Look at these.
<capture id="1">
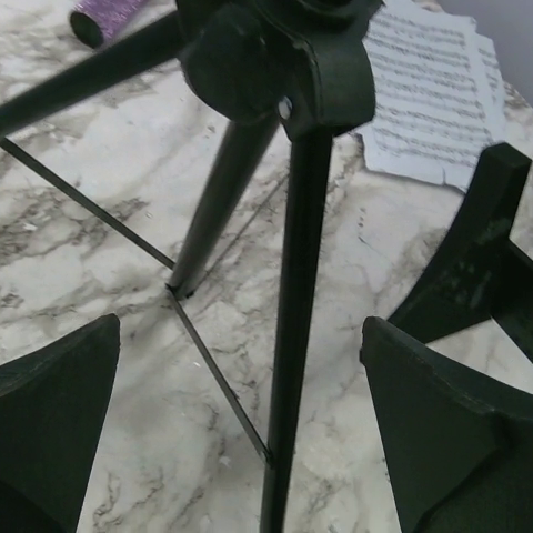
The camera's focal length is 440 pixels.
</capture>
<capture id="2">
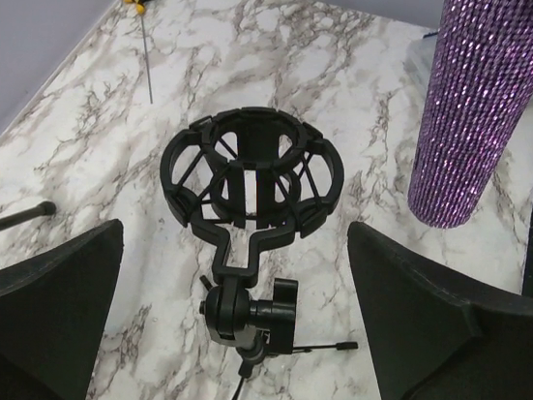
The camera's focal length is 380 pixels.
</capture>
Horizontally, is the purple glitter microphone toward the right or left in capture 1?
left

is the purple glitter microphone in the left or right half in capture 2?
right

